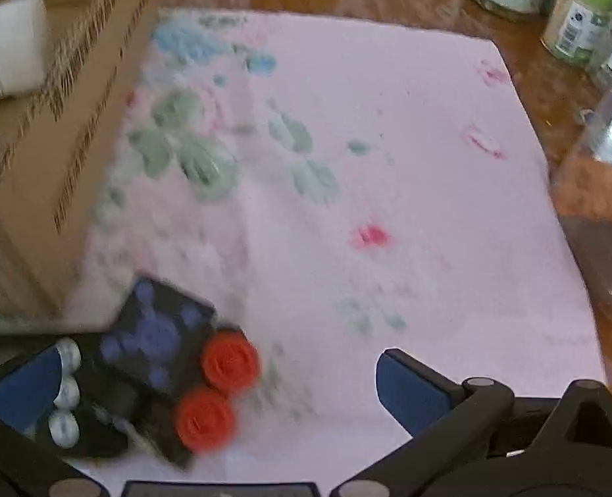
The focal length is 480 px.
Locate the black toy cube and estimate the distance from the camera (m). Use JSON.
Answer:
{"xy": [165, 345], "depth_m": 0.139}

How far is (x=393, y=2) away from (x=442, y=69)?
94 mm

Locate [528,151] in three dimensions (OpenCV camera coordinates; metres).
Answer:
(0.136, -0.056, 0.270)

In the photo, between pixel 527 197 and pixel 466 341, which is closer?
pixel 466 341

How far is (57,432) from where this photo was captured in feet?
0.487

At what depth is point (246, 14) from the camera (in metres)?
0.317

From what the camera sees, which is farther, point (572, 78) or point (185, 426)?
point (572, 78)

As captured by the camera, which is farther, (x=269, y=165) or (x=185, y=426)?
(x=269, y=165)

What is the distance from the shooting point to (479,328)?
202 mm

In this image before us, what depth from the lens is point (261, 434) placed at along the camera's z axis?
168 millimetres

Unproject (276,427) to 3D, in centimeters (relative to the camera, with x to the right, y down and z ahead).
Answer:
(-0.9, 6.5, 17.0)

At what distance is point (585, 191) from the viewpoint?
0.765ft

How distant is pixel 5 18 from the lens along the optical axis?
201mm

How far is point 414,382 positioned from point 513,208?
16.1cm

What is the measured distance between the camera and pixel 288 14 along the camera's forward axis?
320mm

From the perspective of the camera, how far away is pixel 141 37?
10.15 inches

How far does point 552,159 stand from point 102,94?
10.01 inches

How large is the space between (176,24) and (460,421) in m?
0.311
